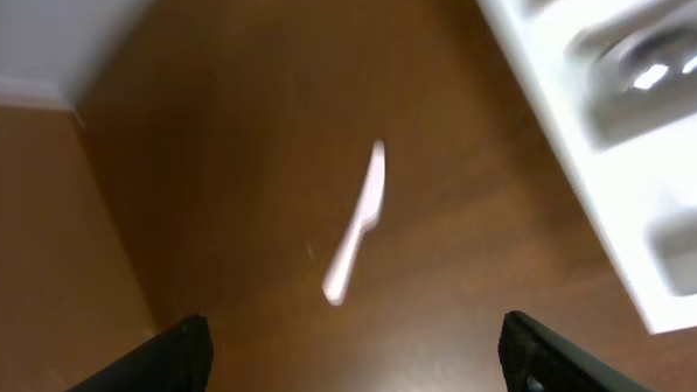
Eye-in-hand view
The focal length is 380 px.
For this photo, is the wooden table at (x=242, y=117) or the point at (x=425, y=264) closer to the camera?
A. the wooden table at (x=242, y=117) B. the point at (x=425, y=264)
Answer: B. the point at (x=425, y=264)
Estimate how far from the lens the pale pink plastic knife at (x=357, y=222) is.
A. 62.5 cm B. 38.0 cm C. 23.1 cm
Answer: B. 38.0 cm
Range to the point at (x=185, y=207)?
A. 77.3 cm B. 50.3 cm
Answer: B. 50.3 cm
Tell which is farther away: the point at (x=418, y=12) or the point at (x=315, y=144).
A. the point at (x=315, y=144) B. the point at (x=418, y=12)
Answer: A. the point at (x=315, y=144)
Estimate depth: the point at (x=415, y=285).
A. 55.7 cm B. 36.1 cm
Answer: B. 36.1 cm
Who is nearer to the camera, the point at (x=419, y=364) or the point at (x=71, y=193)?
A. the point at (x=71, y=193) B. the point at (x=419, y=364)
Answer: B. the point at (x=419, y=364)
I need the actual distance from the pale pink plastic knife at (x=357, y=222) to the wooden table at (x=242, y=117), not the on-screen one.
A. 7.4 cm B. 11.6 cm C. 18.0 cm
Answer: C. 18.0 cm
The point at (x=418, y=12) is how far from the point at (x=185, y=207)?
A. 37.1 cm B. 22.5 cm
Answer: A. 37.1 cm
